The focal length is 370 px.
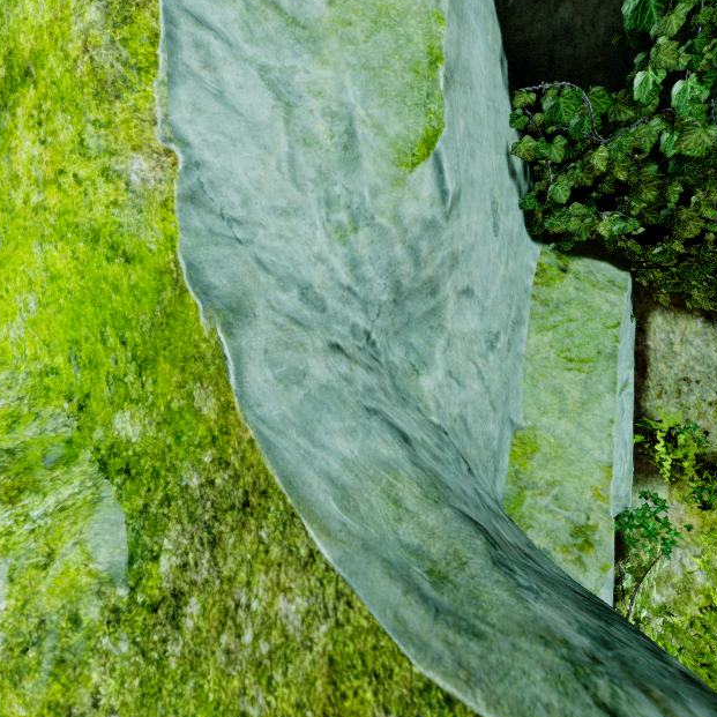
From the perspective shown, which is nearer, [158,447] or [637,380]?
[158,447]

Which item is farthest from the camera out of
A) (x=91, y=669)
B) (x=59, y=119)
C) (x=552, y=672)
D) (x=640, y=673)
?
(x=59, y=119)

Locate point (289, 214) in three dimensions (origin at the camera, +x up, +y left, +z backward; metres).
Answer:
(0.56, 0.27, -1.42)

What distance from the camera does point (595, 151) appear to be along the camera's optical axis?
2237 mm

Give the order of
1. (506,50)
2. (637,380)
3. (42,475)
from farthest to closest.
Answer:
(637,380)
(506,50)
(42,475)

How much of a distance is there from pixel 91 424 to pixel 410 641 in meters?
1.10

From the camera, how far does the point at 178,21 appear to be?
1.23 meters

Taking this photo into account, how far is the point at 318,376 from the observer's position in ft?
3.91

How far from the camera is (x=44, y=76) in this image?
1.39 m

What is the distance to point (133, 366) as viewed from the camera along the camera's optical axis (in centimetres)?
115

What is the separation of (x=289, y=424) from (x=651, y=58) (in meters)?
2.56

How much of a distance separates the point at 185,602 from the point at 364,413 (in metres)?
0.68

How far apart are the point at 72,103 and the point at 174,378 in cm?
109

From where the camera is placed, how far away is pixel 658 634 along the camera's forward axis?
3.32 meters

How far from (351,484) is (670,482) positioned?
4.40m

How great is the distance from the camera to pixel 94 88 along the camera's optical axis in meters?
1.26

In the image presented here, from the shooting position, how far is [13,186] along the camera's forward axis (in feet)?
4.75

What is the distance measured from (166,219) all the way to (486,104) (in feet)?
6.18

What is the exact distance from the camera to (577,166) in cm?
237

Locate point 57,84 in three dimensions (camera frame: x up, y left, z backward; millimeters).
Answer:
(1000, 1101, -1348)

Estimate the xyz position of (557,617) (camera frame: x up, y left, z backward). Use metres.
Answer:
(-0.60, -0.46, -0.86)

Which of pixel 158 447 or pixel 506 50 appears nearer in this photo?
pixel 158 447

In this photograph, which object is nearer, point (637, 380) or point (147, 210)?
point (147, 210)
